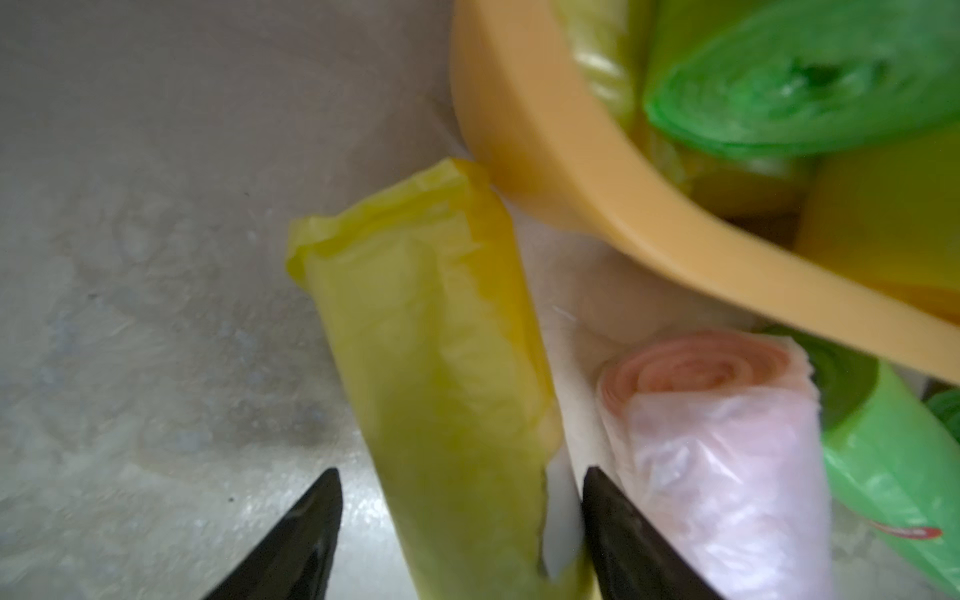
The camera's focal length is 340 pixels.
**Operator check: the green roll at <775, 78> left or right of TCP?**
Right.

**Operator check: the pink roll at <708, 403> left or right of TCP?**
Right.

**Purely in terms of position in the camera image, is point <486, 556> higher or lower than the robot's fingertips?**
Lower.

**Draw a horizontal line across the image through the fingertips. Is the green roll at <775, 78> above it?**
Yes.

